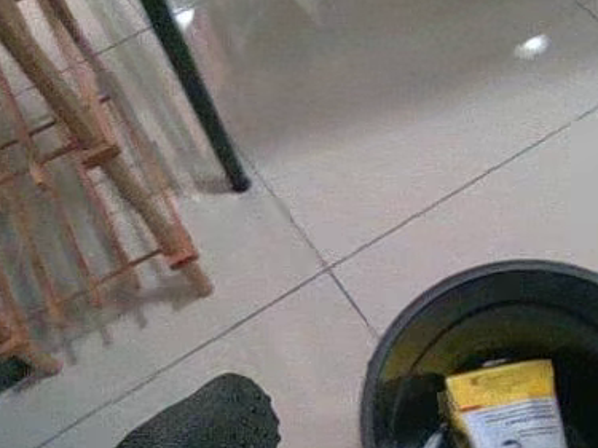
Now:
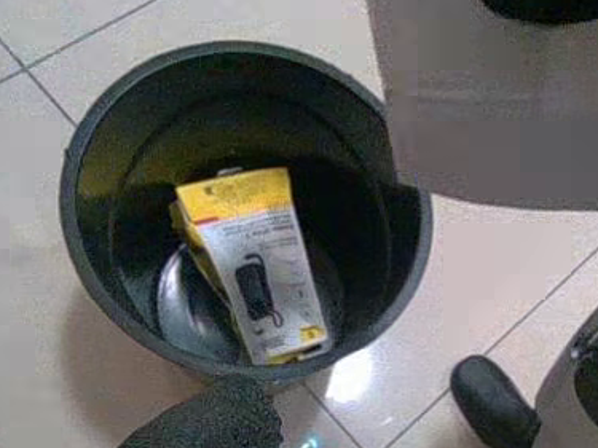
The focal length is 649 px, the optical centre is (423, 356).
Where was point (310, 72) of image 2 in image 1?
[584, 280]
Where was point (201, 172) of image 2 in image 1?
[468, 364]
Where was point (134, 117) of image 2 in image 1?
[423, 323]
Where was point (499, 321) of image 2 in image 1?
out of view
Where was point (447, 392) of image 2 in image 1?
out of view
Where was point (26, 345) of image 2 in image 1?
out of view
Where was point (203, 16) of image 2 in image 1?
[474, 216]
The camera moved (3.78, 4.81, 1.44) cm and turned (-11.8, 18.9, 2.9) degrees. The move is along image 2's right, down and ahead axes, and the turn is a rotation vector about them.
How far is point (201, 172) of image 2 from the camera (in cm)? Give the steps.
In image 1: (468, 364)
Lens distortion: small
Corrected for the turn = (468, 364) rotated by (11.8, -18.9, -2.9) degrees = (245, 229)
Disparity in y = 229 − 172 = 57 px
Pixels from centre = 229 − 356 = -127 px
Depth = (focal length × move down − pixels from centre × move ahead) ÷ disparity = (649 × 4.81 − (-127) × 1.44) ÷ 57 = (3121.69 − (-182.88)) ÷ 57 = 3304.57 ÷ 57 = 58.0 cm
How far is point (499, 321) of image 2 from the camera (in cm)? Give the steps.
In image 1: out of view, so can't triangulate
Estimated depth ≈ 71.1 cm
